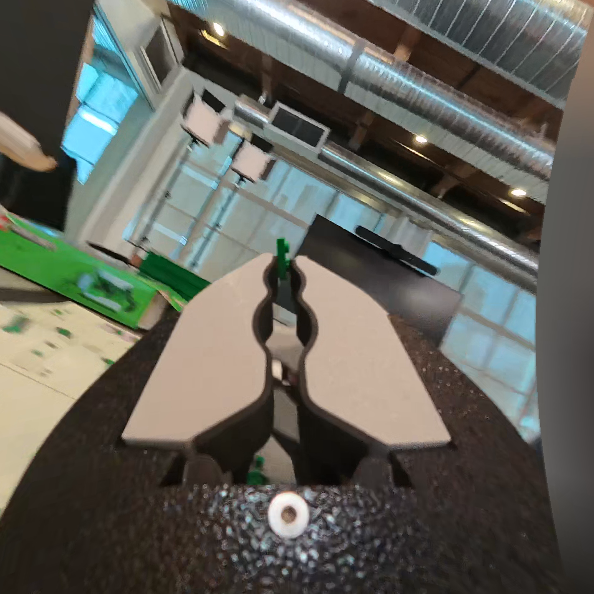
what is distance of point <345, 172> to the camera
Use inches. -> Looks like 157.1 in.
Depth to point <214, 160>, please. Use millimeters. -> I'd say 4553 mm.
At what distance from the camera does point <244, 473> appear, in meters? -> Point <244, 473> sits about 0.280 m away.
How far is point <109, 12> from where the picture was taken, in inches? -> Somewhere near 109.6 in.
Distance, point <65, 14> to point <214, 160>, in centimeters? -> They're about 458.9 cm apart.
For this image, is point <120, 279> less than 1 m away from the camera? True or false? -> True
